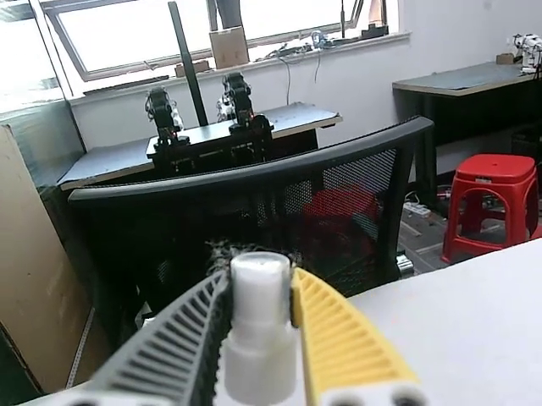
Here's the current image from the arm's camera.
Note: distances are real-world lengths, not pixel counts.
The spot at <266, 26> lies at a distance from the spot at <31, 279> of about one hundred sixty-nine centimetres.
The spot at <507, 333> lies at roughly thirty-nine centimetres from the camera.
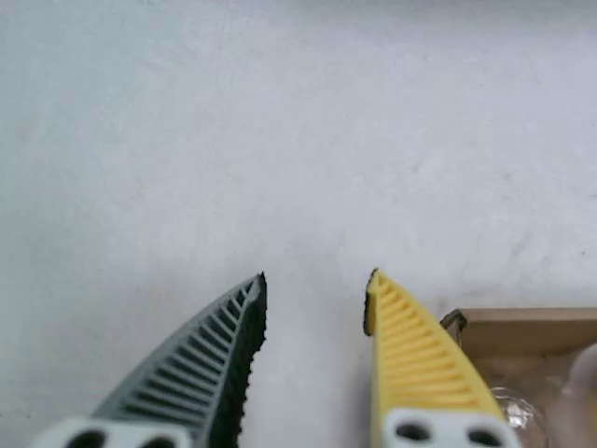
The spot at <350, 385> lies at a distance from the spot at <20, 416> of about fifteen centimetres.
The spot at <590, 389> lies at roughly seventeen centimetres from the camera.
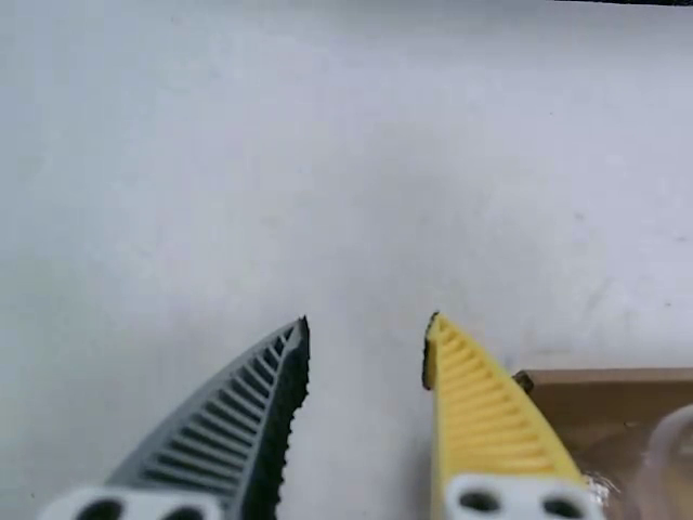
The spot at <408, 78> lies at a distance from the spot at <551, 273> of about seventeen centimetres.
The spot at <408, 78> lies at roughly thirty-three centimetres from the camera.
